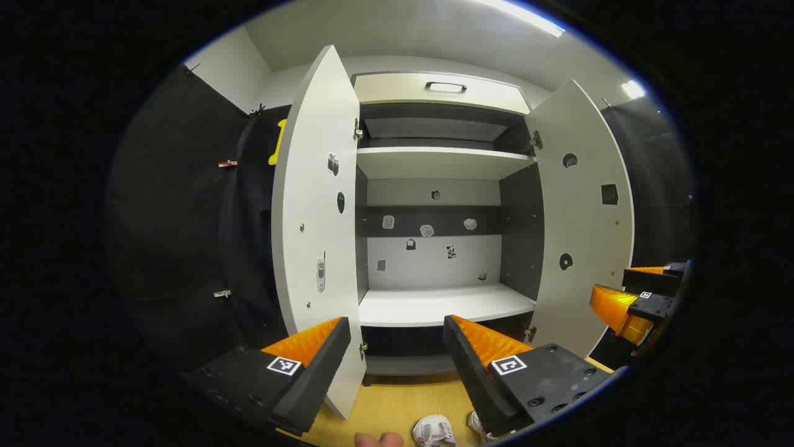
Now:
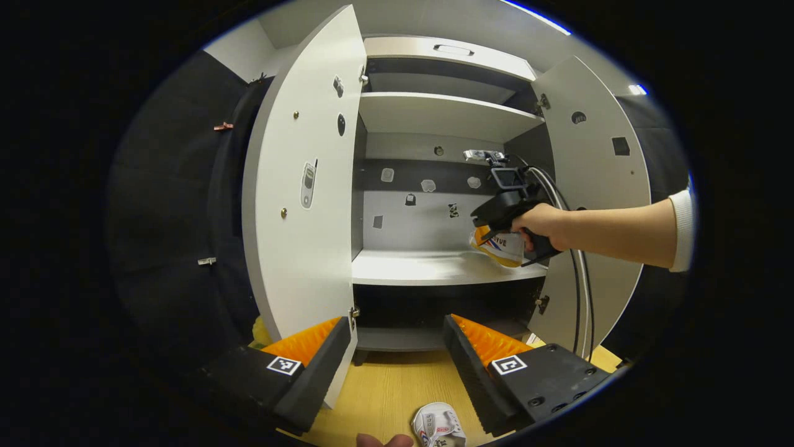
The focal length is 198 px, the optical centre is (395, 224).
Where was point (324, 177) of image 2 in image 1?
[332, 258]
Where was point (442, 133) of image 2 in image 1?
[438, 176]
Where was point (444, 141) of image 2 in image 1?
[440, 184]
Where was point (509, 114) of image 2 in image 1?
[502, 158]
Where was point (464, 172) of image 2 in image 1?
[461, 215]
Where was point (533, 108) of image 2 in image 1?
[526, 146]
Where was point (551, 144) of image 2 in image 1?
[542, 188]
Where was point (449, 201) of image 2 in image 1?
[447, 243]
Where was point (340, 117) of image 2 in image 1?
[339, 194]
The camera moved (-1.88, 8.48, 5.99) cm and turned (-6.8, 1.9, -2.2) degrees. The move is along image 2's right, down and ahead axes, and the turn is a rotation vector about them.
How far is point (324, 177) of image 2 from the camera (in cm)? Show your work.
Same point in image 1: (332, 258)
Lens distortion: too large to triangulate
Depth ≈ 22.4 cm
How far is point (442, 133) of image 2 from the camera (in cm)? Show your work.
Same point in image 1: (438, 176)
Lens distortion: too large to triangulate
Depth ≈ 59.0 cm
